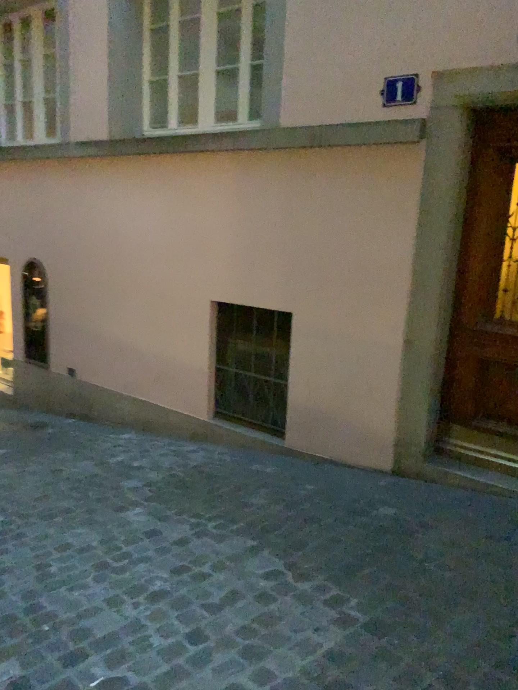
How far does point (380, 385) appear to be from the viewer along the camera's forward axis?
353 cm

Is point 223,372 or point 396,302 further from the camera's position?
point 223,372

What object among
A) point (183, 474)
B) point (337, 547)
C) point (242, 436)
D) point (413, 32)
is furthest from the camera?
point (242, 436)

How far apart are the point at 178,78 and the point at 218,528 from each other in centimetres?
348

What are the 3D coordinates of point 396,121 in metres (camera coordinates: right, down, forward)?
(0.78, -1.22, 3.24)

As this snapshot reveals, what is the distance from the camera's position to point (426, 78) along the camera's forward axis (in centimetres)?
312

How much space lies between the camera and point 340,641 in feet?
6.64

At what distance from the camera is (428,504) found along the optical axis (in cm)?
307

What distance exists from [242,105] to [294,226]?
107 cm

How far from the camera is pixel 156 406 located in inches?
188

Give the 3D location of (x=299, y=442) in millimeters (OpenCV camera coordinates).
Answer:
(284, 717, 3938)

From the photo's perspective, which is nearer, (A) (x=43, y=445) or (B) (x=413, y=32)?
(B) (x=413, y=32)

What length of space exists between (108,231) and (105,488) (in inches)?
90.2

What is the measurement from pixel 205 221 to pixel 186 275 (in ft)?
1.46

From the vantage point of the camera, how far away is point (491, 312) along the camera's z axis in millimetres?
3328

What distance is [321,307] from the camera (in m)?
3.70

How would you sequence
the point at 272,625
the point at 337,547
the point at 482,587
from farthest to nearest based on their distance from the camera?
the point at 337,547
the point at 482,587
the point at 272,625

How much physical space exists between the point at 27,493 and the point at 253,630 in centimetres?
201

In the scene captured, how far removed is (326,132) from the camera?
3512 mm

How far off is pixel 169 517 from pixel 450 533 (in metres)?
1.44

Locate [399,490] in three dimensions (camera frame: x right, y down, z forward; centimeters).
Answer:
(80, 87, 326)

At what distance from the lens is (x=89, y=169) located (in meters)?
4.97

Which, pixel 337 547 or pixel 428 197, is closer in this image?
pixel 337 547
